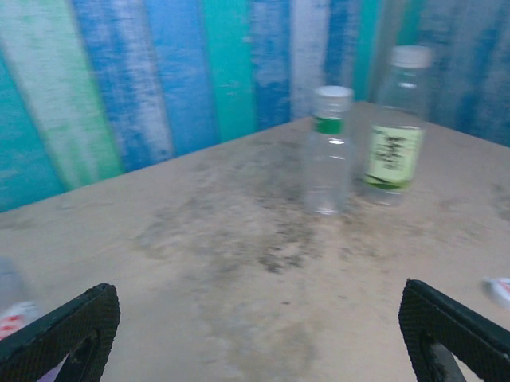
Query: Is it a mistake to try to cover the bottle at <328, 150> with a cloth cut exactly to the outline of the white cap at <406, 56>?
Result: yes
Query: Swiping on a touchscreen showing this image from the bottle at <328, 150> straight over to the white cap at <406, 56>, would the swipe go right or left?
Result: right
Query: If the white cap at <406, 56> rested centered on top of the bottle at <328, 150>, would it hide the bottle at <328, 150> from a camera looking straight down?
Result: no
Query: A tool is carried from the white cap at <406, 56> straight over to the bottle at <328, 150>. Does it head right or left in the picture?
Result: left
